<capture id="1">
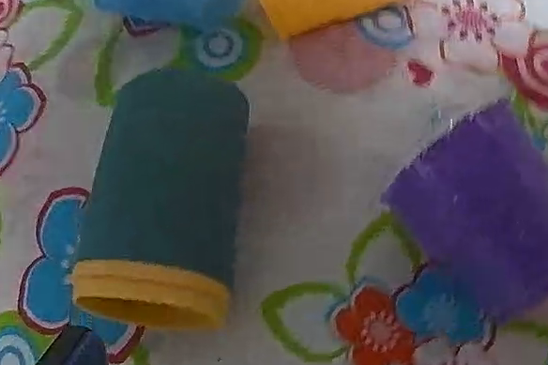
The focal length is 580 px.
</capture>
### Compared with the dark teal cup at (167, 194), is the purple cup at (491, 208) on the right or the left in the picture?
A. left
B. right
B

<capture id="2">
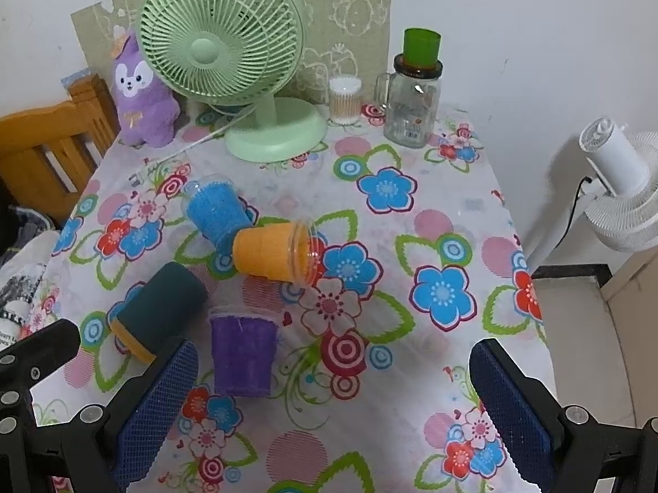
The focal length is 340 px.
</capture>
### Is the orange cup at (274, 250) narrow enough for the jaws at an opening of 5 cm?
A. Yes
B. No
B

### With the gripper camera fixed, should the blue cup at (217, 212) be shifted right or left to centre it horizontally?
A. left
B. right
B

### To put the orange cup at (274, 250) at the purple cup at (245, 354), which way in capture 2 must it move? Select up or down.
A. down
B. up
A

